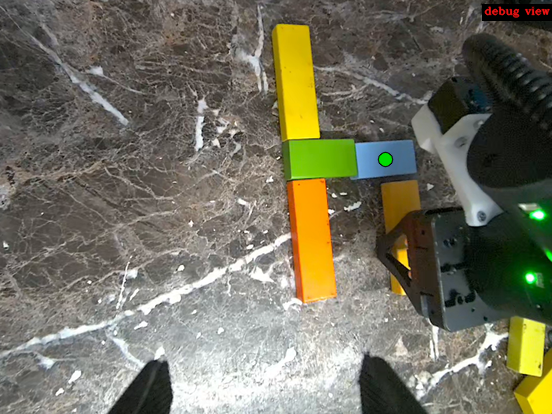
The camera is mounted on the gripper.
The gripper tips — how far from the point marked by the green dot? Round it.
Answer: approximately 25 centimetres
